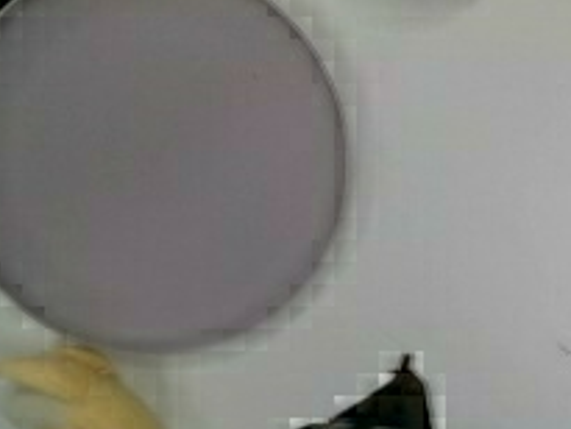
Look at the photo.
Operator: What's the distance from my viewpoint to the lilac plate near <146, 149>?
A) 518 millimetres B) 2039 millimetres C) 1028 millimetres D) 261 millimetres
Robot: A
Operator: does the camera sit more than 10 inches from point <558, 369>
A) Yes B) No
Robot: A
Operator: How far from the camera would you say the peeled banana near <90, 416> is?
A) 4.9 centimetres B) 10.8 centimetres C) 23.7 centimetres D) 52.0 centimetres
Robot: D
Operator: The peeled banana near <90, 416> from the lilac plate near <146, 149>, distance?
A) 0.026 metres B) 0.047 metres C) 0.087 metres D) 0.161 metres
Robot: D
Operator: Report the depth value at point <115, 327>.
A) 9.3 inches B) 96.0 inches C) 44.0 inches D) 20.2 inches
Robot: D
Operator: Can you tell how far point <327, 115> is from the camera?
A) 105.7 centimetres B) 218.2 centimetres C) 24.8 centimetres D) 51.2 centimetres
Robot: D
